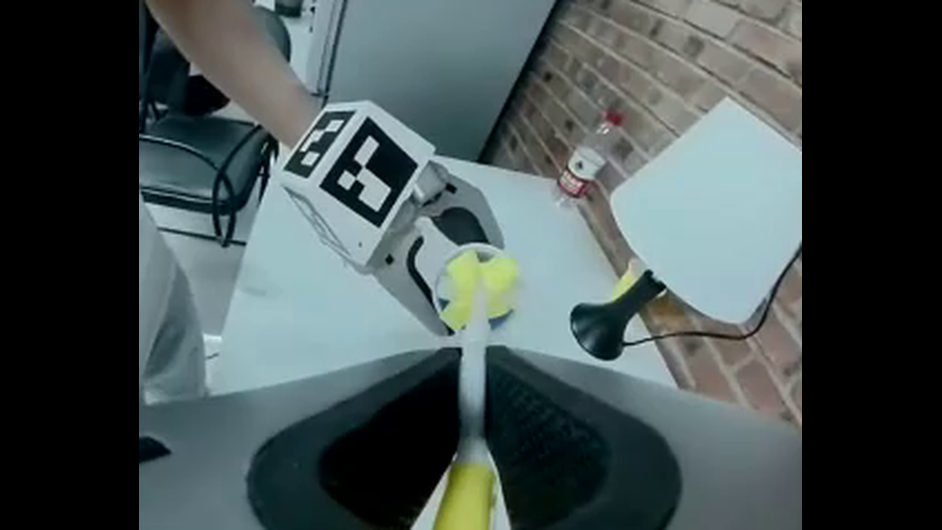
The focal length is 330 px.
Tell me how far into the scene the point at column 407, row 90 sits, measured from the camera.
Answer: About 77.9 cm.
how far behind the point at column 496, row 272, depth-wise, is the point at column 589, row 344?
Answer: About 27.6 cm.
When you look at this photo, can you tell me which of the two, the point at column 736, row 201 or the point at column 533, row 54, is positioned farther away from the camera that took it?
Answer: The point at column 533, row 54.
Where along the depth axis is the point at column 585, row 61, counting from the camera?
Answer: About 68.0 cm.
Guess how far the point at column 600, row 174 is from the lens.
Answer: About 65.9 cm.
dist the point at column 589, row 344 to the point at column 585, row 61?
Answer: About 63.5 cm.
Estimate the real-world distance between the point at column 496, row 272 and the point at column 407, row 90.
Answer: About 75.5 cm.
